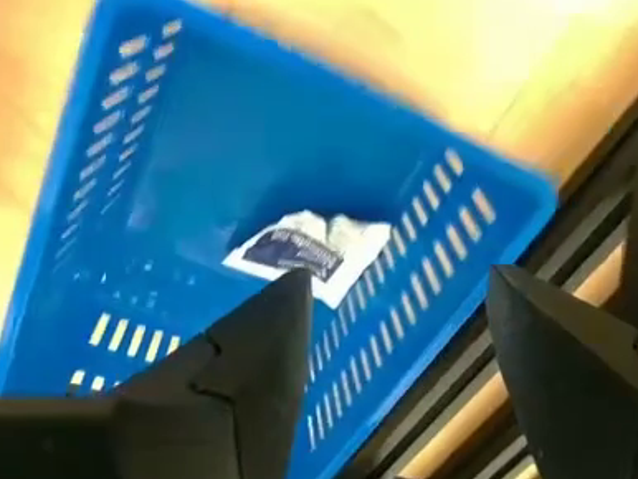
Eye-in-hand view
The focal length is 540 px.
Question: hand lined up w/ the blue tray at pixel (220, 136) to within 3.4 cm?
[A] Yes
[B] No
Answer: [B] No

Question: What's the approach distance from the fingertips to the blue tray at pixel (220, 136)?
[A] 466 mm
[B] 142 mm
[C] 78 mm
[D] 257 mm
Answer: [C] 78 mm

